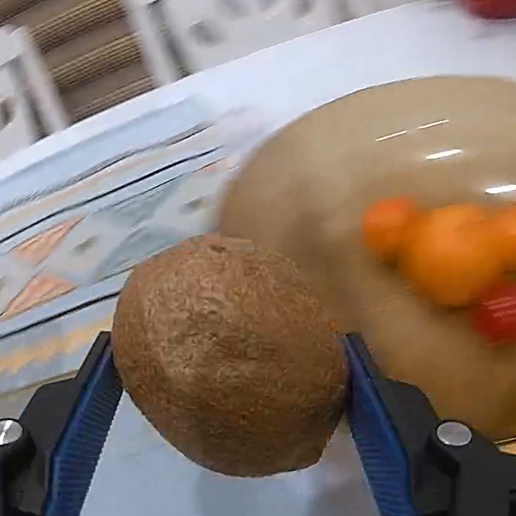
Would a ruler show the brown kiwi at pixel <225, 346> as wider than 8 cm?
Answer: No
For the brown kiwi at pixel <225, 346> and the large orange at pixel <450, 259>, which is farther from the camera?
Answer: the large orange
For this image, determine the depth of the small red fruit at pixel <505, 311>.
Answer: Roughly 8.4 in from the viewpoint.
